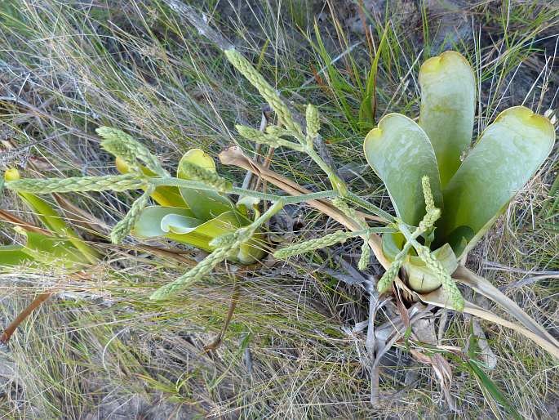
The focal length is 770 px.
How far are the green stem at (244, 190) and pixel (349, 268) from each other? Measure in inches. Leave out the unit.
21.9

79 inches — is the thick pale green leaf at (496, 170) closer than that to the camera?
yes

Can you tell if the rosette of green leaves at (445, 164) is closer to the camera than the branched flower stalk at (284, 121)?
no

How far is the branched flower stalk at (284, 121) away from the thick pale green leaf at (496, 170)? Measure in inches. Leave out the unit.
14.1

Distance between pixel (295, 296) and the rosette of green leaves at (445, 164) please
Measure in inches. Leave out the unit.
16.8

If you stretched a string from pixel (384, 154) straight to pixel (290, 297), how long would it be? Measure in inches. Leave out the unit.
18.0

